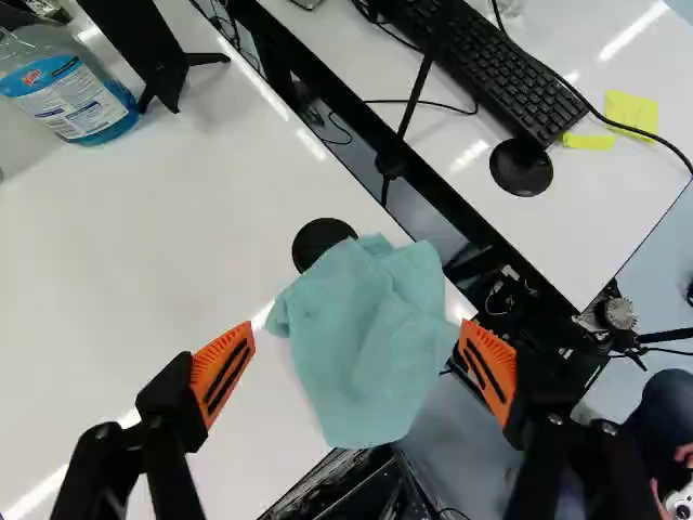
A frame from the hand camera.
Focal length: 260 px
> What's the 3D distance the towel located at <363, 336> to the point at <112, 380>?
About 29.9 centimetres.
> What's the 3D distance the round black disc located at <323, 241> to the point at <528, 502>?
About 29.5 centimetres.
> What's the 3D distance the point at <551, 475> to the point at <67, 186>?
About 56.3 centimetres.
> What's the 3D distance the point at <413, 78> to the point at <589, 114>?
About 26.9 centimetres.
